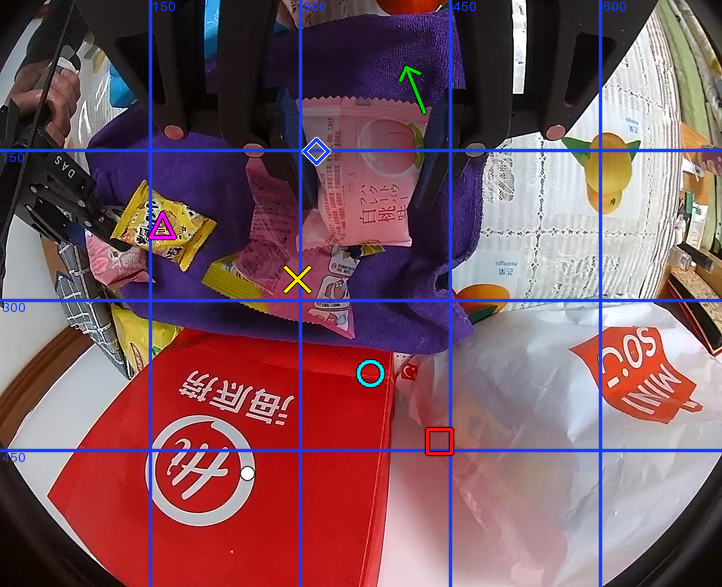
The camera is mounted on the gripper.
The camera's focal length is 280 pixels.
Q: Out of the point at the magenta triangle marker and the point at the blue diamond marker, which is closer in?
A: The point at the blue diamond marker
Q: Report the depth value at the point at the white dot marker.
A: 0.119 meters
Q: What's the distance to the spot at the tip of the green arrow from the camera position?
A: 0.118 meters
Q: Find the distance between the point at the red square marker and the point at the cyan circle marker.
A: 0.074 meters
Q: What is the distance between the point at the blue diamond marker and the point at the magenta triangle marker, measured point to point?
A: 0.163 meters
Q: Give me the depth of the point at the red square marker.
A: 0.170 meters
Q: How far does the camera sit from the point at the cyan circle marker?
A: 0.195 meters
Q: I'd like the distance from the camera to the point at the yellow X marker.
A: 0.143 meters
